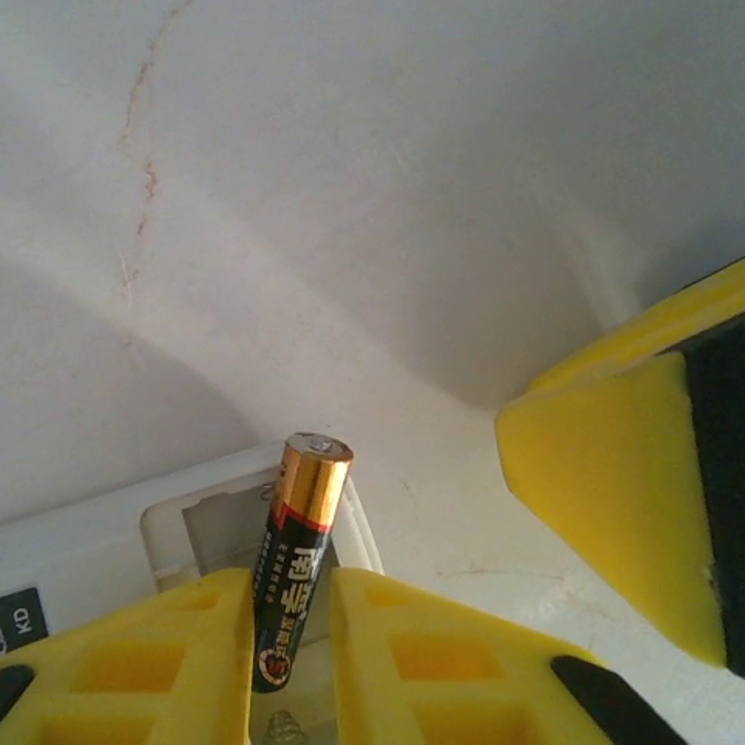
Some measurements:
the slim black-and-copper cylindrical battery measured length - 4.2 centimeters
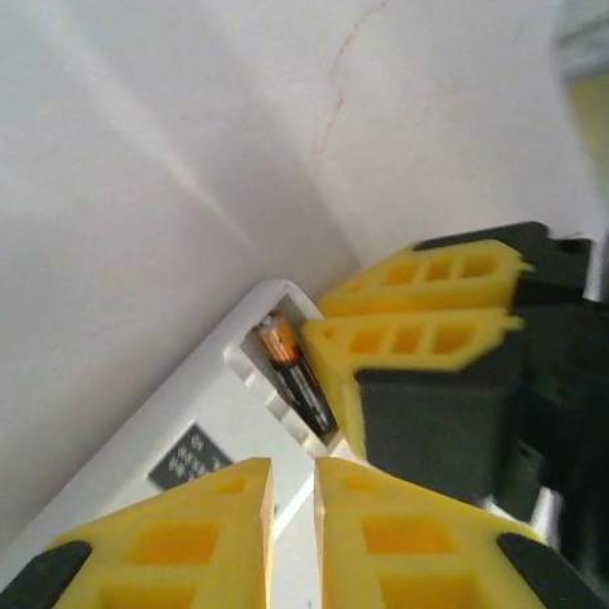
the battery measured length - 4.1 centimeters
